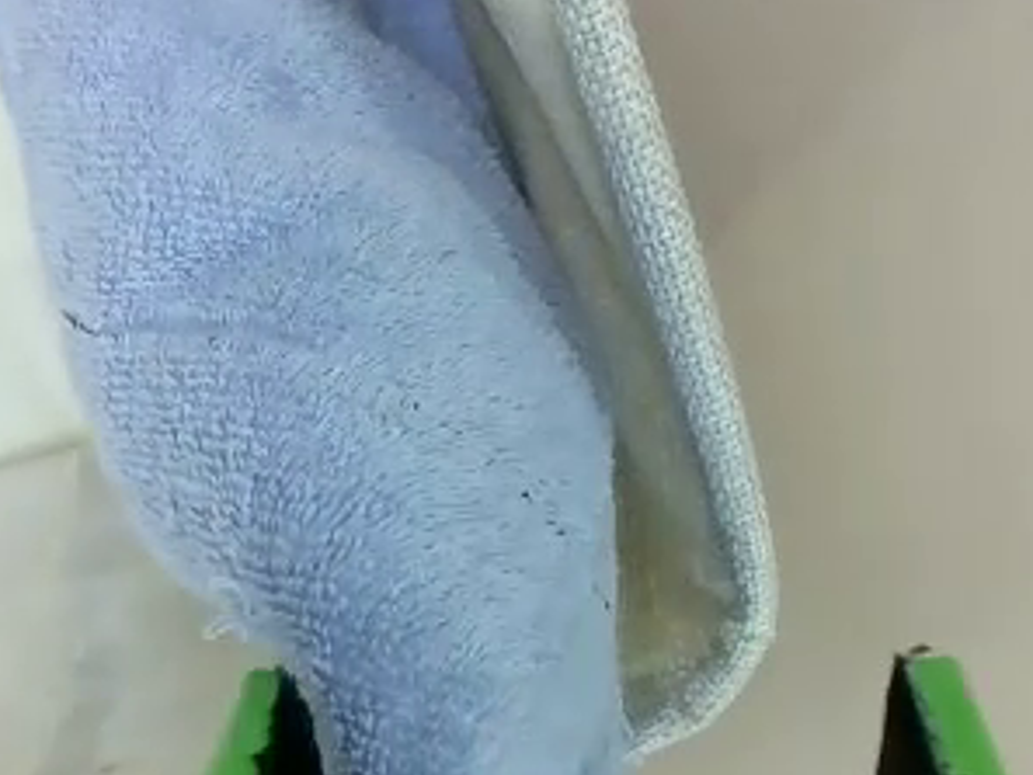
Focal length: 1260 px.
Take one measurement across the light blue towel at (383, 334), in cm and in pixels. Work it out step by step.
Actual size ≈ 6.1 cm
Opposite edges: (101, 439), (555, 271)
Size in pixels = √((555 - 101)² + (439 - 271)²) = 484 px
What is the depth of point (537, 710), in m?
0.134
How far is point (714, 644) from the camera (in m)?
0.180
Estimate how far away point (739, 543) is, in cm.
17.1
